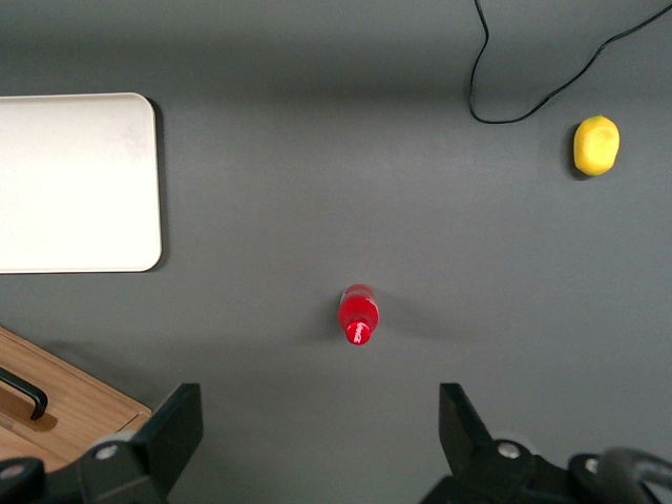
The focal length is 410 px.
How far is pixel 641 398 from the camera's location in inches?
24.64

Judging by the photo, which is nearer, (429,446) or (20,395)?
(20,395)

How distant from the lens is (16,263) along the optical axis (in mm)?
630

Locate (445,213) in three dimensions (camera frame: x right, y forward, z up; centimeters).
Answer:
(15.7, 61.0, 5.8)

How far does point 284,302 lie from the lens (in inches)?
24.68

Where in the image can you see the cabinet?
[74, 421]

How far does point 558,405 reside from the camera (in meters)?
0.630

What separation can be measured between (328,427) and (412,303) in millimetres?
239

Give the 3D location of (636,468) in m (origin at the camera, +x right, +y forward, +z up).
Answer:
(0.097, 0.132, -0.071)

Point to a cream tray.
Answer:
(74, 184)

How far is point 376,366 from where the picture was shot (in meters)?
0.631

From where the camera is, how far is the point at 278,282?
2.049 ft

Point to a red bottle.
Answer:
[358, 314]

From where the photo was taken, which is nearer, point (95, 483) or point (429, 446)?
point (95, 483)

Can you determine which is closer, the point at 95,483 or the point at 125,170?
the point at 95,483

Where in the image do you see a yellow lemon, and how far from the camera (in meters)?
[595, 145], 0.557 meters

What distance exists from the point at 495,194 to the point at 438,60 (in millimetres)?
216

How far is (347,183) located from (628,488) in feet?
1.804

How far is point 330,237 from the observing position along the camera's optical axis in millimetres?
617

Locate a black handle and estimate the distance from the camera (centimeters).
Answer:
(28, 390), 51.0 centimeters

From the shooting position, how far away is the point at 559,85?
593 millimetres

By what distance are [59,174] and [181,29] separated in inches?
11.41
